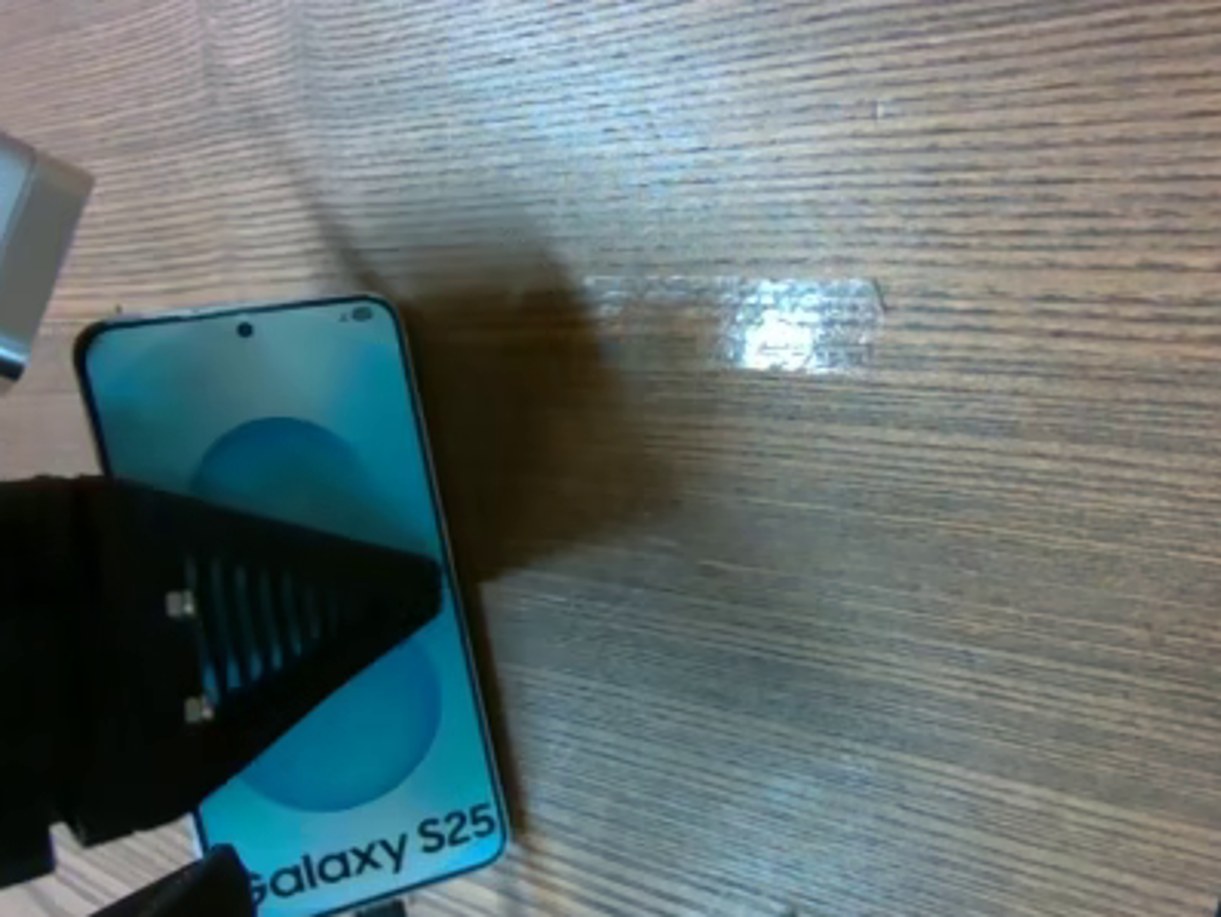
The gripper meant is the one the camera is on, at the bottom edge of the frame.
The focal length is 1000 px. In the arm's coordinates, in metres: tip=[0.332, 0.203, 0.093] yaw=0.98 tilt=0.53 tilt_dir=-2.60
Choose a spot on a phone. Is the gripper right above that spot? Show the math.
Phone: at (256, 403)
Going straight down, the gripper lands at: (998, 637)
Error right in the image ≈ -0.157 m
Error up in the image ≈ 0.039 m
Image right, in the arm's axes = (cos(yaw), sin(yaw)) = (cos(0.98), sin(0.98)) = (0.557, 0.830)
Image up, in the arm's axes = (-sin(yaw), cos(yaw)) = (-0.830, 0.557)
Move = error right * image right + error up * image up = -0.157 * (0.557, 0.830) + 0.039 * (-0.830, 0.557) = (-0.120, -0.109) m
Target = tip + move = (0.332, 0.203) + (-0.120, -0.109) = (0.212, 0.094) m
Length of the move = sqrt((-0.120)^2 + (-0.109)^2) = 0.162 m
Lined up (within 0.02 m)? 0.162 >= 0.02, so no
